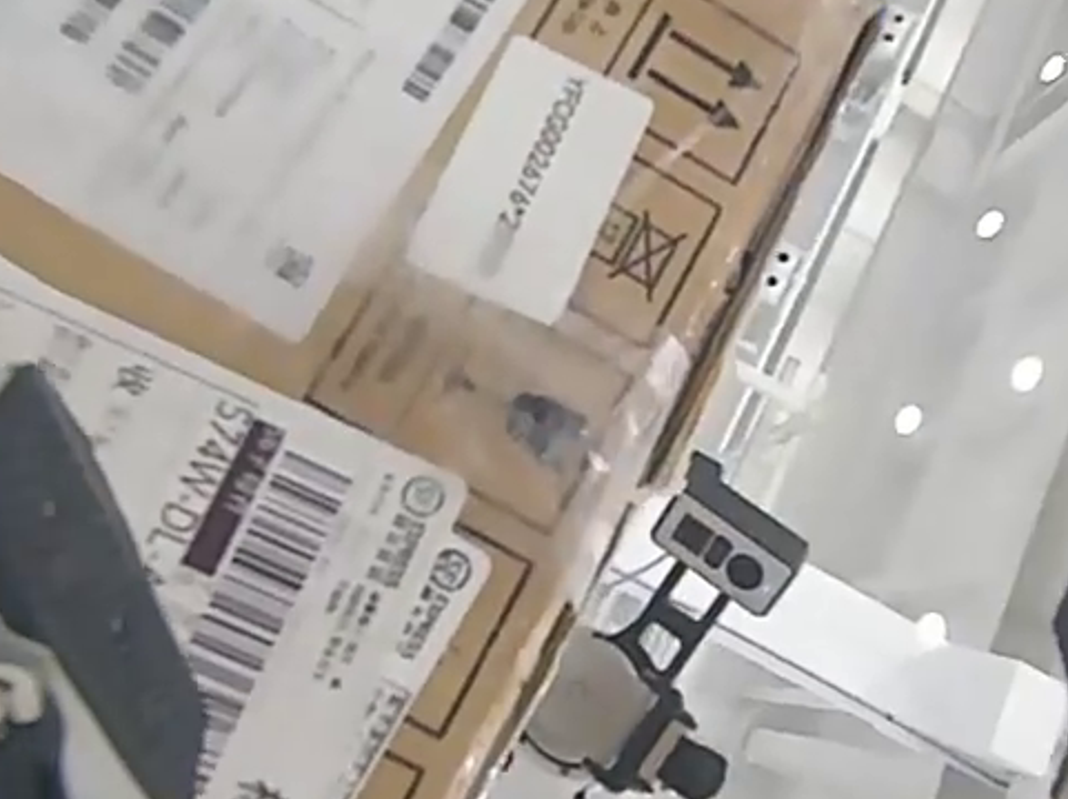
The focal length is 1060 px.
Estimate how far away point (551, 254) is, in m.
0.20
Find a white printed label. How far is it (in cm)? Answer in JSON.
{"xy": [527, 191], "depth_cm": 19.7}
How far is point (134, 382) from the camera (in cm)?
16.9
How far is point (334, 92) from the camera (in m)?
0.19
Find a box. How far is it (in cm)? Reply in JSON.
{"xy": [289, 78], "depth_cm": 18.5}
